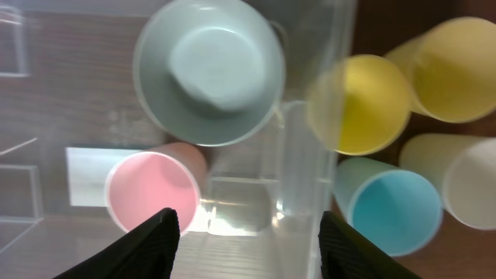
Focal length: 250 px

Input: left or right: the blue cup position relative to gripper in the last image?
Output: right
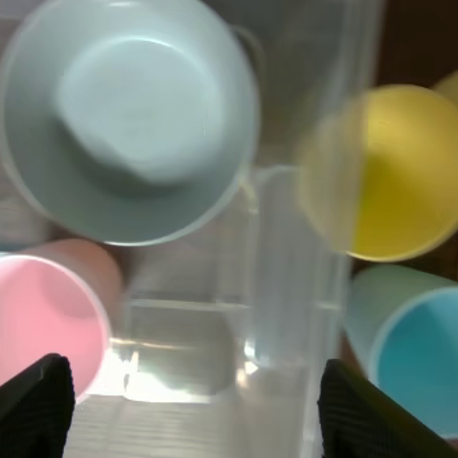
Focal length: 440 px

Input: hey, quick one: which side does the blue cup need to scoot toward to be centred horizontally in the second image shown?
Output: left
